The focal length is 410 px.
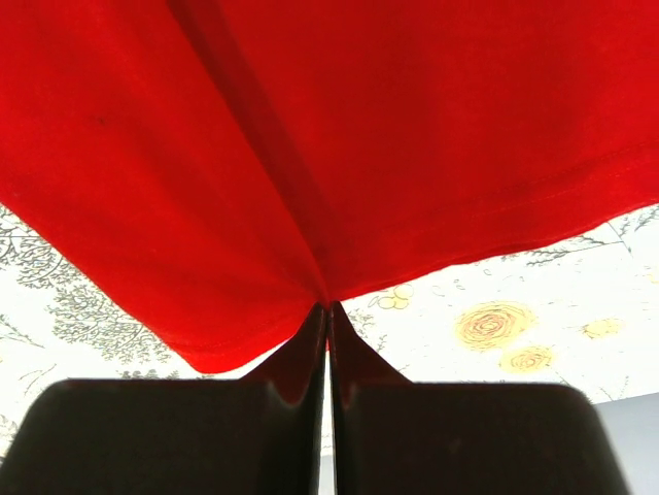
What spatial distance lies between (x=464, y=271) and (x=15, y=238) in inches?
6.67

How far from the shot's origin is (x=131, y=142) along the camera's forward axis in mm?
119

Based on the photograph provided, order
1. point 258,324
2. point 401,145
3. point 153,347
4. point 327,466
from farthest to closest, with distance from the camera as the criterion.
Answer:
1. point 153,347
2. point 258,324
3. point 401,145
4. point 327,466

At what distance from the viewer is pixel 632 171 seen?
12.8cm

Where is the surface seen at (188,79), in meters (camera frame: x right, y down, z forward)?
(-0.038, -0.046, 0.107)

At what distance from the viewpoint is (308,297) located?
161 mm

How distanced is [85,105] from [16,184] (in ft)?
0.130

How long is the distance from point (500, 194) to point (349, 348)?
0.077 meters

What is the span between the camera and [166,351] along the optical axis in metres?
0.198

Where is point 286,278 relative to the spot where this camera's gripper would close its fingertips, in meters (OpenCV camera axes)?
(-0.015, -0.009, 0.006)

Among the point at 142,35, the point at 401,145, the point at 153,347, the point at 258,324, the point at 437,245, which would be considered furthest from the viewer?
the point at 153,347

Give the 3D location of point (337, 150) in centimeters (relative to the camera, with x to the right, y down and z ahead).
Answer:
(0.2, -3.1, 12.3)

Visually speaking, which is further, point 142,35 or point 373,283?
point 373,283

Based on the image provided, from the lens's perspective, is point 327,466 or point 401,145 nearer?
point 327,466

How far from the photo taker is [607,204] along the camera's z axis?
0.135 m

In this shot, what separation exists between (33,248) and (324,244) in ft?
0.355

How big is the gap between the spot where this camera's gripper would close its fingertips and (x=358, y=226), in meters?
0.031

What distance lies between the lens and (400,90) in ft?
0.363

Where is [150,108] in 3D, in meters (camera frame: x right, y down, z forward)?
(-0.050, -0.040, 0.112)

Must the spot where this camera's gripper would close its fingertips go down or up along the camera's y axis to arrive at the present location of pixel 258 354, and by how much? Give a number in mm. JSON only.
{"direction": "down", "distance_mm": 27}

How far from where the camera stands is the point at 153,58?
0.338 feet

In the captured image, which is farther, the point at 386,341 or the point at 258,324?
the point at 386,341

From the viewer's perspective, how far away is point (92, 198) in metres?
0.131

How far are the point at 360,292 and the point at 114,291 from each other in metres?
0.098

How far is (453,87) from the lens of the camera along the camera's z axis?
11.0 cm

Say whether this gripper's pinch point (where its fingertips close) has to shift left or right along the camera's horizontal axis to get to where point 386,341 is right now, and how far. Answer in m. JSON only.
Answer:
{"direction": "right", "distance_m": 0.029}

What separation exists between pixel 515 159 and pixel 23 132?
147 millimetres
